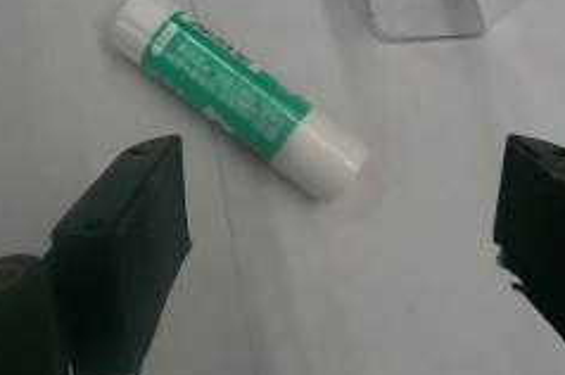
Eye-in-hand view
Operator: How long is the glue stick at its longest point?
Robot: 0.095 m.
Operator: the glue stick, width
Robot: 0.023 m.
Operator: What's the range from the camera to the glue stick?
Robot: 0.172 m.
